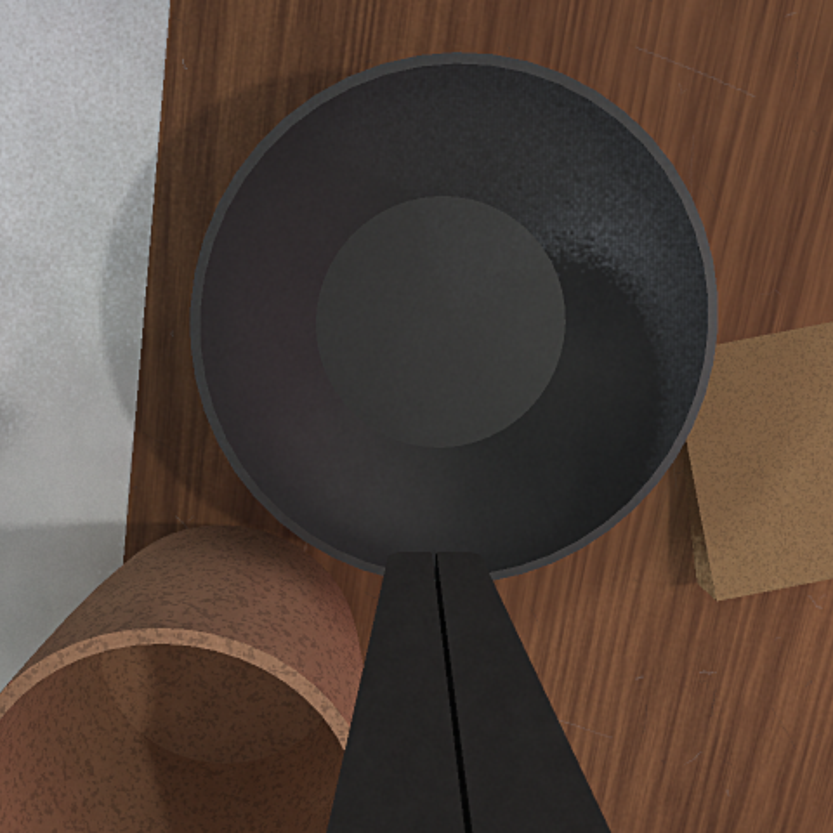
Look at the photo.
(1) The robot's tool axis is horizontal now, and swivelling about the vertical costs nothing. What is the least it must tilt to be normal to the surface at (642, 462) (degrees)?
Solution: 23°
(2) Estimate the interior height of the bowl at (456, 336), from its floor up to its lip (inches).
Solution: 1.6 inches
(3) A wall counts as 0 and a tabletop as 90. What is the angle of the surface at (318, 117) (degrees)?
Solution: 22°
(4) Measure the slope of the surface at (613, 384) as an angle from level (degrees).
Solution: 47°
